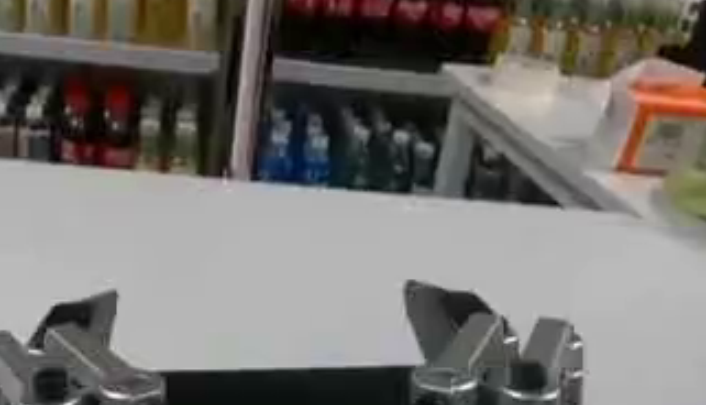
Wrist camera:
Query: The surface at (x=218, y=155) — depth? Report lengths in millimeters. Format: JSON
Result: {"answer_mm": 1322}
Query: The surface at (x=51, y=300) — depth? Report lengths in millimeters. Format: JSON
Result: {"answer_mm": 426}
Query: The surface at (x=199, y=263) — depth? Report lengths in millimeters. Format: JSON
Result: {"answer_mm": 500}
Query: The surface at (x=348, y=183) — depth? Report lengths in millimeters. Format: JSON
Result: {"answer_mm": 1492}
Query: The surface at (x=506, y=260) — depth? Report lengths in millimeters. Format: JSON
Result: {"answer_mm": 603}
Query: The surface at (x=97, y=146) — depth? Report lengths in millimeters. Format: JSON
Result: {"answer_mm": 1343}
